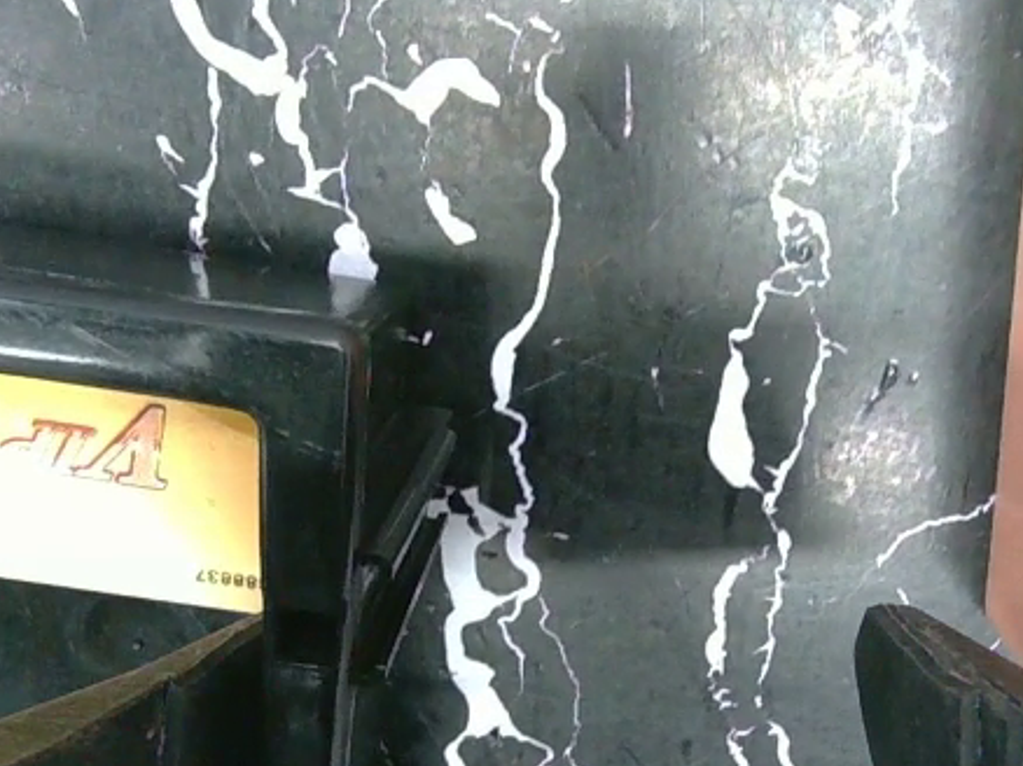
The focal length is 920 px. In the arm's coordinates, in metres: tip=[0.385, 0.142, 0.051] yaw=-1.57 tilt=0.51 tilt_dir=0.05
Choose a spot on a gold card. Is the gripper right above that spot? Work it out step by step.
Gold card: pixel (36, 482)
Spot straight below the gripper: (596, 534)
Error right in the picture ≈ -0.071 m
Error up in the picture ≈ 0.029 m
Picture right, in the arm's axes = (cos(yaw), sin(yaw)) = (cos(-1.57), sin(-1.57)) = (0.001, -1.000)
Picture up, in the arm's axes = (-sin(yaw), cos(yaw)) = (1.000, 0.001)
Move = error right × picture right + error up × picture up = -0.071 × (0.001, -1.000) + 0.029 × (1.000, 0.001) = (0.029, 0.071) m
New position = tip + move = (0.385, 0.142) + (0.029, 0.071) = (0.414, 0.213) m
Distance to move = √(0.029² + 0.071²) = 0.077 m
Lined up (within 0.02 m)? 0.077 ≥ 0.02, so no
